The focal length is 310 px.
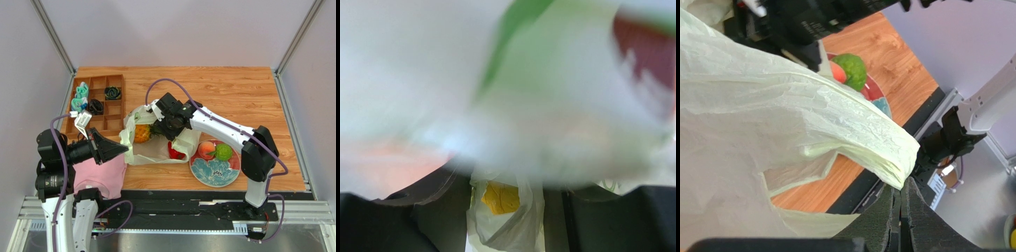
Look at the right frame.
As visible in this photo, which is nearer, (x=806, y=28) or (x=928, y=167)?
(x=806, y=28)

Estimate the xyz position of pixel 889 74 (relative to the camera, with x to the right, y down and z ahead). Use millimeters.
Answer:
(102, -126, 742)

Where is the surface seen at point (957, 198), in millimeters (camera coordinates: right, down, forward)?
(250, 167, 662)

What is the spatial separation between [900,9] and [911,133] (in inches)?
15.31

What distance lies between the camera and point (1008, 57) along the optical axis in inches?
30.19

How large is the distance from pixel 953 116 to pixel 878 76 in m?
0.213

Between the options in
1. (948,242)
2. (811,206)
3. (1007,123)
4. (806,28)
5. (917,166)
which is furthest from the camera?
(1007,123)

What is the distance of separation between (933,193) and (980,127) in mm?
179

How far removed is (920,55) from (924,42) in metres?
0.041

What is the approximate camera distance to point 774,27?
27.5 cm

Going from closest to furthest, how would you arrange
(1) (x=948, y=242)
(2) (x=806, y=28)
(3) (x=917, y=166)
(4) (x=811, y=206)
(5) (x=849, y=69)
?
(1) (x=948, y=242) → (2) (x=806, y=28) → (4) (x=811, y=206) → (5) (x=849, y=69) → (3) (x=917, y=166)

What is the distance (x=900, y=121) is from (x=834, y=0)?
447 millimetres

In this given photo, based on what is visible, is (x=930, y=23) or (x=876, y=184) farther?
(x=930, y=23)

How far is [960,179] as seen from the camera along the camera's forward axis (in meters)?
0.698

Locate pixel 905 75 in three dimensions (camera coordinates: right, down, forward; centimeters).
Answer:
(14.8, -13.1, 77.8)

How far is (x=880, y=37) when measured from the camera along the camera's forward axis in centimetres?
79.5

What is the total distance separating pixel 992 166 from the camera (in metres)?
0.816

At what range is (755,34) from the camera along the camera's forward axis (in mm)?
278

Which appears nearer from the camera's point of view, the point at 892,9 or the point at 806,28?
the point at 806,28

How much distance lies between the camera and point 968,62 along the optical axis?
83.3 centimetres

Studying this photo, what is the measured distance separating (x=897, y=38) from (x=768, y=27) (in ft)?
2.059

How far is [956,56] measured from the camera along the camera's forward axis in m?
0.845

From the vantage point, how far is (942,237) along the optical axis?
7.4cm
